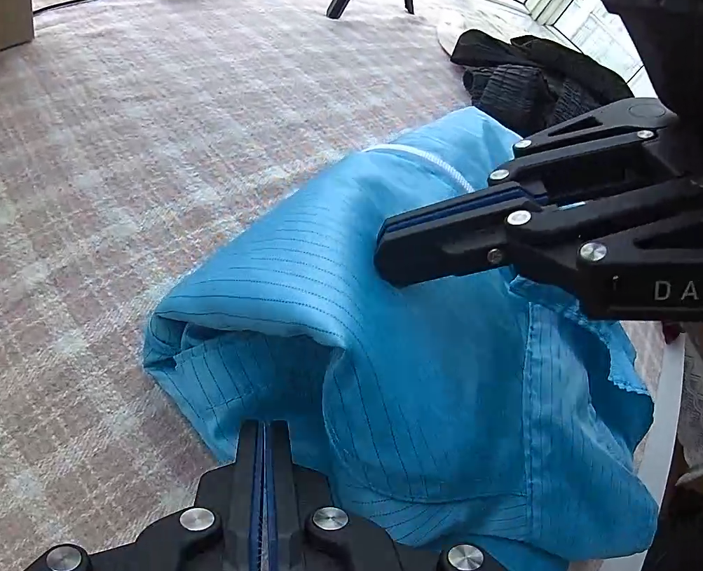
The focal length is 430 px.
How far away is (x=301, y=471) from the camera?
93 mm

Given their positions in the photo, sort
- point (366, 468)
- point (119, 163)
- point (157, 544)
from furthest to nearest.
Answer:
point (119, 163) > point (366, 468) > point (157, 544)

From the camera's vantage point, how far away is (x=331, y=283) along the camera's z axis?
128mm

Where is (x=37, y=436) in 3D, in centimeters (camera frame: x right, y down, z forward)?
(-11.5, 5.6, 12.2)

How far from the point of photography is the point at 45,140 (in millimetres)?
183

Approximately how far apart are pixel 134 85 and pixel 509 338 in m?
0.26

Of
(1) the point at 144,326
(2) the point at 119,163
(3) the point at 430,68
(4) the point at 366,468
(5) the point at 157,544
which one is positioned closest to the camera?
(5) the point at 157,544

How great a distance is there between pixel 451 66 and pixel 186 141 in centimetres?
39.6

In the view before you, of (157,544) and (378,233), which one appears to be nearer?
(157,544)

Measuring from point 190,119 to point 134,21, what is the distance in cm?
14.2

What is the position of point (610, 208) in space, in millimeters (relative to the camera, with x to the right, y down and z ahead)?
(67, -20, 94)

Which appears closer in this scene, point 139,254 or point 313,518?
point 313,518

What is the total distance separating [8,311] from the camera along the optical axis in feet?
0.45

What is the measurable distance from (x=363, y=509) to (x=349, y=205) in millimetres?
107

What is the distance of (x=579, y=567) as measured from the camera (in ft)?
0.70

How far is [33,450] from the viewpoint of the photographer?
0.12 metres

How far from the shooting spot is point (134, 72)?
0.24 m

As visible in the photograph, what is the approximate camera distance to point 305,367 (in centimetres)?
14.0

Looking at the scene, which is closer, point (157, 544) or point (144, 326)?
point (157, 544)

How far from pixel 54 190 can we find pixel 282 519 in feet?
0.62

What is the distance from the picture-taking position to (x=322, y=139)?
0.28m

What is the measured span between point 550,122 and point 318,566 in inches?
18.71

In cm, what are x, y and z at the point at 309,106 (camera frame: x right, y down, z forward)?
(-2.6, -13.1, 29.6)
